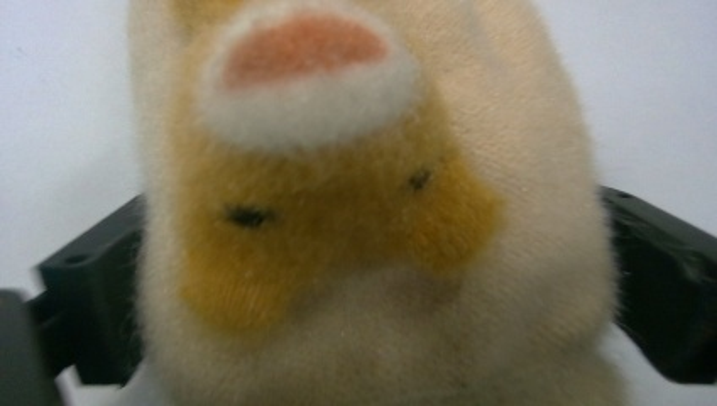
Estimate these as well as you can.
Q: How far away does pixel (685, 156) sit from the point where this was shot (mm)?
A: Close to 107 millimetres.
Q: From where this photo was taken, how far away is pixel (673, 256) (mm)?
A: The camera is 60 millimetres from pixel (673, 256).
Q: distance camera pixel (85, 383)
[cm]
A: Depth: 6.3 centimetres.
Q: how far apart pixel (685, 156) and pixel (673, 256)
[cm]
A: Looks like 6.8 centimetres.
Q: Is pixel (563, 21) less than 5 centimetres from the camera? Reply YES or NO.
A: NO
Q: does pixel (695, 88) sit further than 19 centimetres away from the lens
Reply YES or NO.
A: NO
